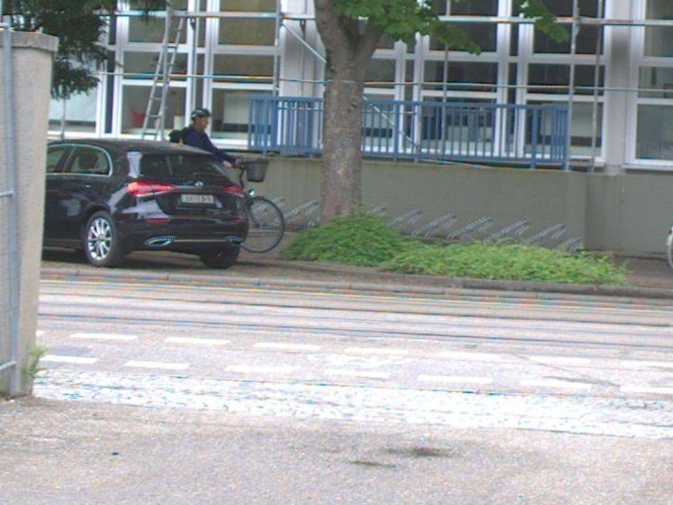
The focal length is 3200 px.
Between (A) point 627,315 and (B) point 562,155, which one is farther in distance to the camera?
(B) point 562,155

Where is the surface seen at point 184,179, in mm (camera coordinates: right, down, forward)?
(-1692, -810, 35587)

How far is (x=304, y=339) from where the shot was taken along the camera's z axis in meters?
24.8

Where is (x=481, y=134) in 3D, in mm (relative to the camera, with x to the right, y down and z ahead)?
(2182, -1756, 48243)

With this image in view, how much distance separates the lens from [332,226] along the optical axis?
1513 inches

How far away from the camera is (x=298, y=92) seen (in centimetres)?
4786

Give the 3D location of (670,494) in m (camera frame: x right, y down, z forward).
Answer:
(1.46, 1.05, 14.03)

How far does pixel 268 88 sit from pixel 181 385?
3154 centimetres

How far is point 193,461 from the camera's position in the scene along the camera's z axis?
14533 millimetres

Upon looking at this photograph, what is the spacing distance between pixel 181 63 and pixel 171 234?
55.5ft

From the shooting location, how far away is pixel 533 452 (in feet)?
51.4

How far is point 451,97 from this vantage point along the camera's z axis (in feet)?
153

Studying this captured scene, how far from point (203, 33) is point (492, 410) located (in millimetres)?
34037

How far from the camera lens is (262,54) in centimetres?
5425

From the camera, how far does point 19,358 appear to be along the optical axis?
17.1 meters

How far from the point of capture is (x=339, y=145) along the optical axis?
4732 cm

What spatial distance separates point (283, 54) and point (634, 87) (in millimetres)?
9900

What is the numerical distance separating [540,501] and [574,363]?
33.5 ft

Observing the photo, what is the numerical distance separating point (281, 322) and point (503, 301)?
5.08 metres
